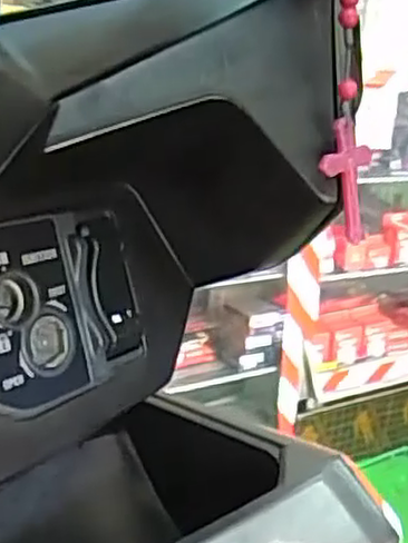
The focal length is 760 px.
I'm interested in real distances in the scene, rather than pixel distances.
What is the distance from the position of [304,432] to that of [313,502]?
163.4cm

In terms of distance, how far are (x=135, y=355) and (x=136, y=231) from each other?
0.046 metres

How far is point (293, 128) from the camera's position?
0.741 feet

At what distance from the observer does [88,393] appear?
243 mm

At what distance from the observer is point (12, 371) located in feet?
0.722

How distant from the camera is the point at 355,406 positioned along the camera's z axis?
6.261ft

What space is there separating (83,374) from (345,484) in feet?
0.380

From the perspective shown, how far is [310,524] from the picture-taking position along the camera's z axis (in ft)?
0.903

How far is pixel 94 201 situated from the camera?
26.9cm

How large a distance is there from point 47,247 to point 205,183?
2.65 inches

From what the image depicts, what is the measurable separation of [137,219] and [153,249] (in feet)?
0.045

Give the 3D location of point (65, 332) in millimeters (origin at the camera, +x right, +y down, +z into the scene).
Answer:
(-41, 18, 237)

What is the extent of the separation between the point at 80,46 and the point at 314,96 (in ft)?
0.232

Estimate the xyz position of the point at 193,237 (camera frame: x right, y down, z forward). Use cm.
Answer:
(-0.4, -1.3, 28.7)

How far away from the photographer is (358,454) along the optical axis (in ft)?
6.616

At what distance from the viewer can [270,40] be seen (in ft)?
0.757

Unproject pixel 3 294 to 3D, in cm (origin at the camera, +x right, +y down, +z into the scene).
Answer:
(-5.8, 0.6, 23.2)

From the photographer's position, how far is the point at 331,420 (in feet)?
6.178
